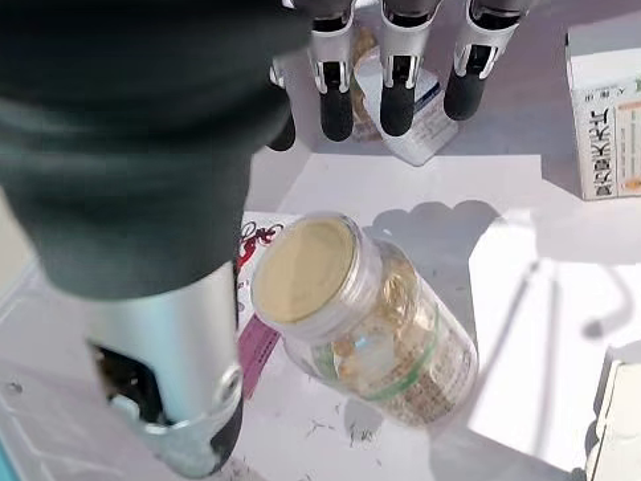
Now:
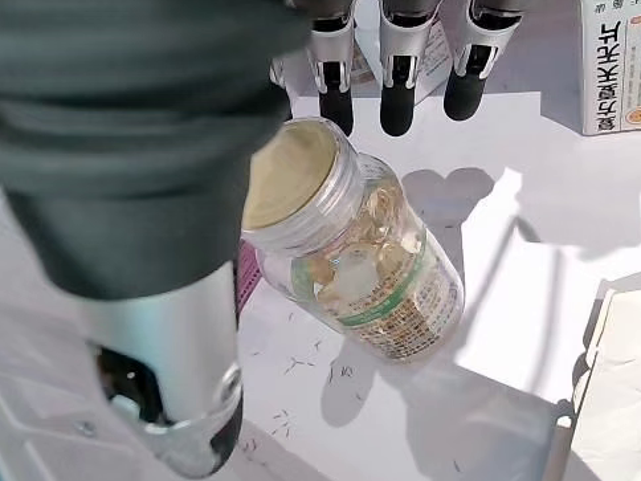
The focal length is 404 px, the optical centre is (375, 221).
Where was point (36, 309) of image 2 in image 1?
[71, 376]
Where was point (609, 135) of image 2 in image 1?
[608, 200]
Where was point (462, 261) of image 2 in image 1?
[474, 325]
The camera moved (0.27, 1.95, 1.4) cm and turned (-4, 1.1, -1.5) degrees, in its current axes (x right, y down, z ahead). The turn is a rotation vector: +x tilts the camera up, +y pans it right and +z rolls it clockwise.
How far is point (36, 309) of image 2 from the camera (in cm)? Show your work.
Match in image 1: (71, 376)
Lens distortion: small
Without the rotation = (71, 376) rotated by (4, -1.1, 1.5) degrees = (62, 338)
Shift in y = 338 - 309 = 29 px
Pixels from centre = 338 - 221 = 117 px
Depth = (focal length · move down - pixels from centre · move ahead) / shift = (404 · 1.95 - 117 · 1.4) / 29 = (787.8 - 163.8) / 29 = 624 / 29 = 21.5 cm
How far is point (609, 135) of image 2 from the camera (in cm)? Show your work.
Match in image 1: (608, 200)
Lens distortion: small
Without the rotation = (608, 200) rotated by (4, -1.1, 1.5) degrees = (600, 178)
Shift in y = 178 - 135 = 43 px
Pixels from centre = 178 - 221 = -43 px
Depth = (focal length · move down - pixels from centre · move ahead) / shift = (404 · 1.95 - (-43) · 1.4) / 43 = (787.8 - (-60.2)) / 43 = 848 / 43 = 19.7 cm
